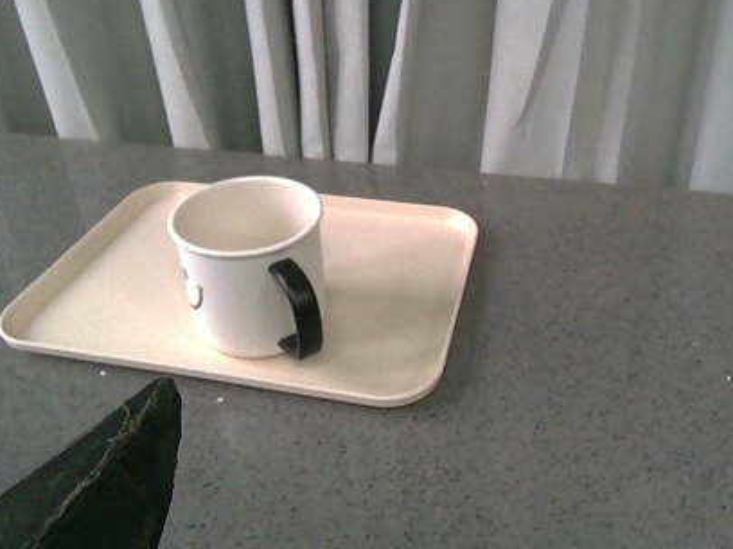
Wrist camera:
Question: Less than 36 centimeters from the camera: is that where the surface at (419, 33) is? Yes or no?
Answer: no

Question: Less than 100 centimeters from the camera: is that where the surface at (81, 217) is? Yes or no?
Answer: yes

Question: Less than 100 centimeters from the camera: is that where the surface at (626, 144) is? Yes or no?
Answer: yes

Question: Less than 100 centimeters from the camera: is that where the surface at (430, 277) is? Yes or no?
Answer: yes

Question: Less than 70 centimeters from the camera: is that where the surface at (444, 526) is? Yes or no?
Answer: yes

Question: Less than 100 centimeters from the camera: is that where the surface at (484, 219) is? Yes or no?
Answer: yes

